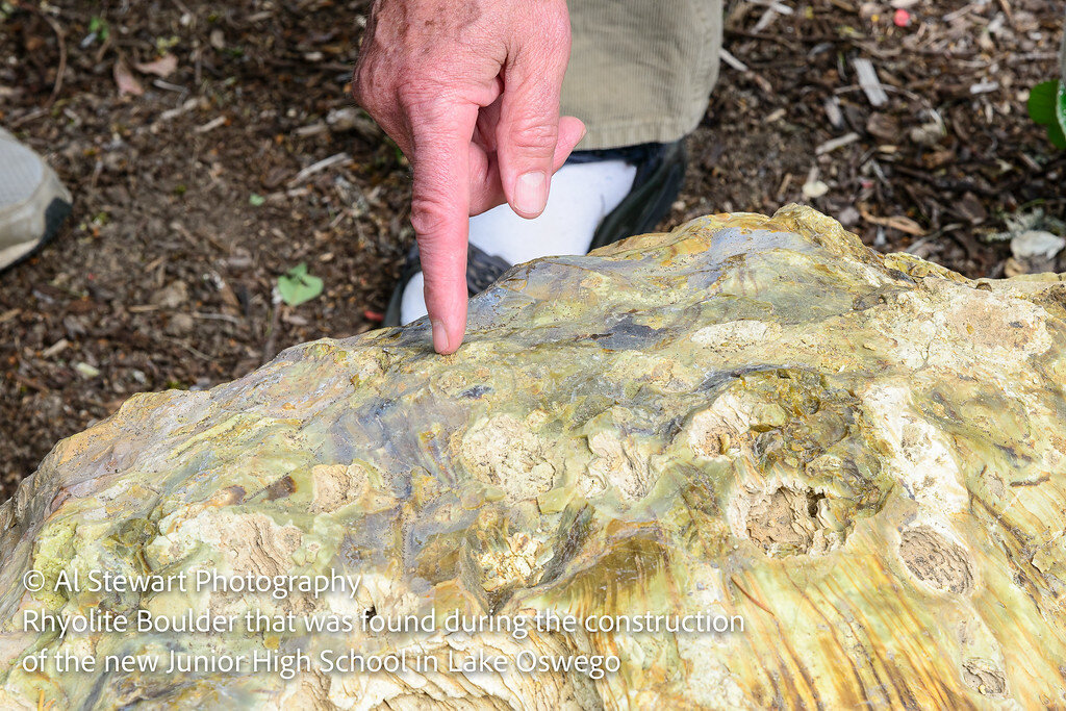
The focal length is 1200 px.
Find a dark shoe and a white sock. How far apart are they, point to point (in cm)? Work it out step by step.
Dark shoe: at (610, 230), depth ≈ 57.4 cm
White sock: at (549, 228), depth ≈ 55.4 cm
Difference across the image ≈ 2.9 cm
Depth difference = 57.4 - 55.4 = 2.0 cm
Total distance = √(difference across the image² + depth difference²) = √(2.9² + 2.0²) = 3.5 cm
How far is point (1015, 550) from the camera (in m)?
0.342
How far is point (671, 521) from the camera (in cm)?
33.8
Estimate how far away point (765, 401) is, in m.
0.355
